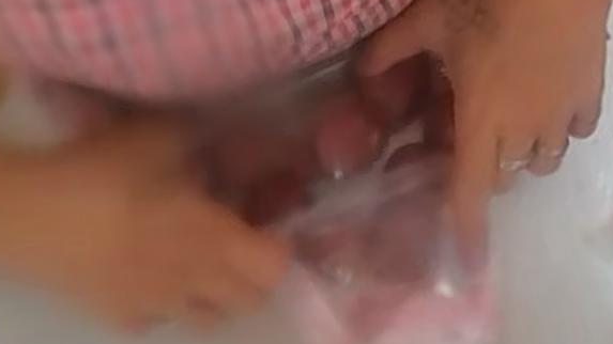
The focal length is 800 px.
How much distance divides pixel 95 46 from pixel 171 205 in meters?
0.099

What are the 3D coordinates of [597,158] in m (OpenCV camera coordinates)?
(0.162, -0.008, 0.440)

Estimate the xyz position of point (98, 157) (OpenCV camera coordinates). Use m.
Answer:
(-0.084, -0.006, 0.330)

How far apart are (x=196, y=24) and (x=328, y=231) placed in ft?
0.535

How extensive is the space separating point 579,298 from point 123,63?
280 millimetres

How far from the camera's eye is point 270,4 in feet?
0.930

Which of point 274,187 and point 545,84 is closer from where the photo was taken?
point 545,84

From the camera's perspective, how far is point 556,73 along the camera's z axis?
1.165 feet

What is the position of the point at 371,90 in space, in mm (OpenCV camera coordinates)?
(35, -43, 419)

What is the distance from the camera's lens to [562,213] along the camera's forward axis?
43.7 centimetres

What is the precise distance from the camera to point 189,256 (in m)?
0.356

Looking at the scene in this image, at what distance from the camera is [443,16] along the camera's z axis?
14.46 inches

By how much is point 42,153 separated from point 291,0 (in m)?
0.119

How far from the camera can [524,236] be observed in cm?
44.1

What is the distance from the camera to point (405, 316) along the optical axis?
37.8 cm

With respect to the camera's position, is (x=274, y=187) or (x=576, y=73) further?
(x=274, y=187)

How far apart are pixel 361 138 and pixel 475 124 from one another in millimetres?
74

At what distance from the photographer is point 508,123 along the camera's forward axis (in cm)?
36.1

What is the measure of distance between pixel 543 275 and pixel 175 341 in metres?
0.211

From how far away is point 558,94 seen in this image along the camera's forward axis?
0.359 meters

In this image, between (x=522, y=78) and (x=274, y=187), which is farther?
(x=274, y=187)
